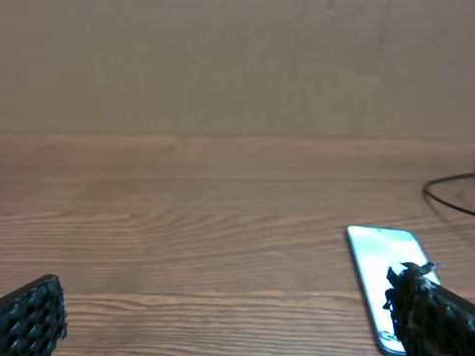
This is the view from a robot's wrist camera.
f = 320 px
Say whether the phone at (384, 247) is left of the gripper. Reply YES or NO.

NO

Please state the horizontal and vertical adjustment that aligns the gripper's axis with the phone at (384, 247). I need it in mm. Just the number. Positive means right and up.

(180, -149)

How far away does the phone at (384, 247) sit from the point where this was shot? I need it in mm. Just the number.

348

